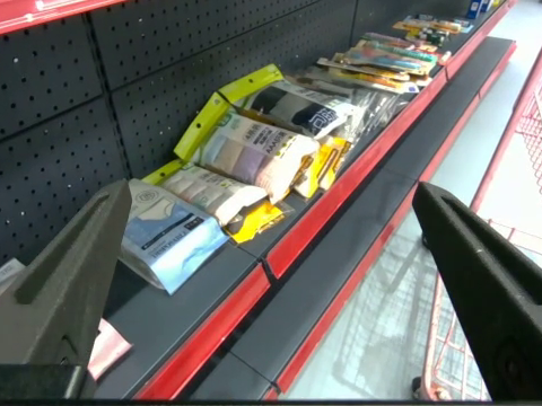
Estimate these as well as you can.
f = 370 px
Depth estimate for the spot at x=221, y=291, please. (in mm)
501 millimetres

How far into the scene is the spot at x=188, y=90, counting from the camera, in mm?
700 millimetres

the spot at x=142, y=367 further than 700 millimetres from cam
no

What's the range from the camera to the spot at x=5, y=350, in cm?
7.6 centimetres

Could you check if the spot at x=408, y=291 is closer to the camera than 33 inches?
no

